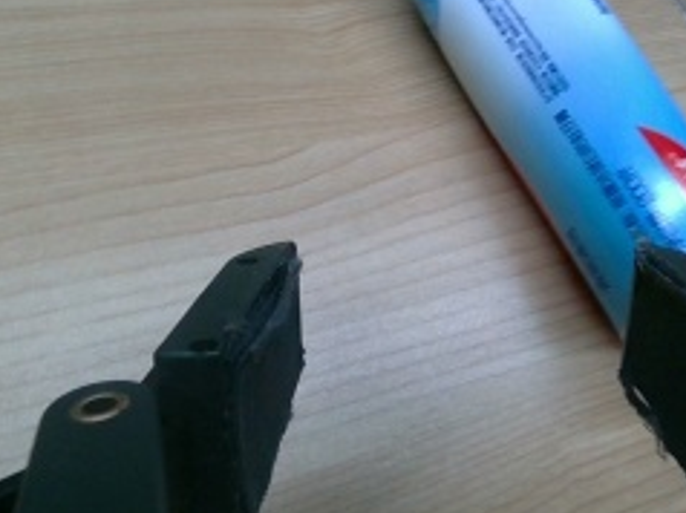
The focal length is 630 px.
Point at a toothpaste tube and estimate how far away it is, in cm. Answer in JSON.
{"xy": [626, 180], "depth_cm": 13.9}
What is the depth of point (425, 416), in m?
0.14
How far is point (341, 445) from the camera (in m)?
0.14
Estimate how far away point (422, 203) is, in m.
0.17
